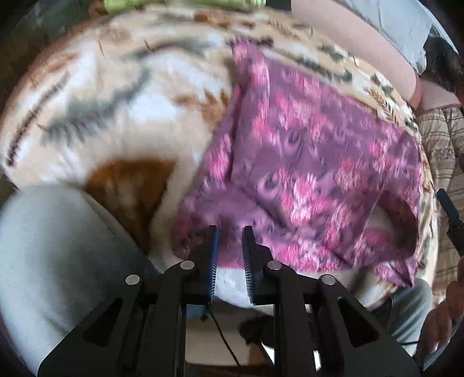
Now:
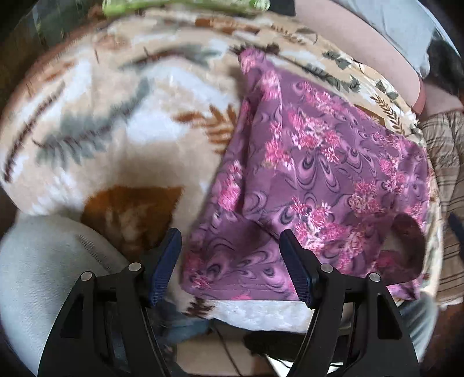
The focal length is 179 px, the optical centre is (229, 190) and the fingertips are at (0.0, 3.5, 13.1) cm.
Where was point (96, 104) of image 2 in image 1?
[100, 90]
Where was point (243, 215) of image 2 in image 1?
[231, 182]
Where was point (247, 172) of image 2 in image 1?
[235, 145]
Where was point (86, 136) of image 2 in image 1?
[91, 117]
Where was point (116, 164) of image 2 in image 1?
[117, 141]
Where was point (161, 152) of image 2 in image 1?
[159, 130]
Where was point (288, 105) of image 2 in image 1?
[276, 88]
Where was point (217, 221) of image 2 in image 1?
[207, 187]
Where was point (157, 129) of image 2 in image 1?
[156, 110]
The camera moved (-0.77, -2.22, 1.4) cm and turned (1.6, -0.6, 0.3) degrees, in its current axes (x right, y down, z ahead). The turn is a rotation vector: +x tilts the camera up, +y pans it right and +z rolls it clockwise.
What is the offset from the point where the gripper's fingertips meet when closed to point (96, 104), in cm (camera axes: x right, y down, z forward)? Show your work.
In image 1: (100, 90)
Lens distortion: too large to triangulate
Depth by eye ≈ 15.0 cm
Right of the camera ≈ -15.8 cm
Down from the camera ≈ -10.1 cm
From the fingertips = (right, down, depth) - fingertips = (-15.8, -10.1, 15.0) - (0.0, 3.5, 13.1) = (-15.8, -13.6, 1.9) cm
If I closed now, would that point be between the fingertips? no
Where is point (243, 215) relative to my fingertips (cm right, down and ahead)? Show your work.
In image 1: (231, 182)
Lens distortion: small
With the camera's turn undone = (231, 182) rotated by (-1.6, 0.6, -0.3) degrees = (233, 187)
Parallax in y = 187 - 215 = -28 px
Pixels from centre = 187 - 190 = -3 px
Depth = (focal length · move down - pixels from centre · move ahead) / parallax = (179 · (-2.22) - (-3) · 1.4) / (-28) = (-397.38 - (-4.2)) / (-28) = -393.18 / (-28) = 14.0 cm
Right of the camera = (x - centre x) · depth / focal length = (243 - 229) · 14.0 / 179 = 1.1 cm
Down from the camera = (y - centre y) · depth / focal length = (215 - 190) · 14.0 / 179 = 2.0 cm
From the fingertips = (right, down, depth) - fingertips = (1.1, 2.0, 14.0) - (0.0, 3.5, 13.1) = (1.1, -1.5, 0.9) cm
If I closed now, would that point be between the fingertips? maybe
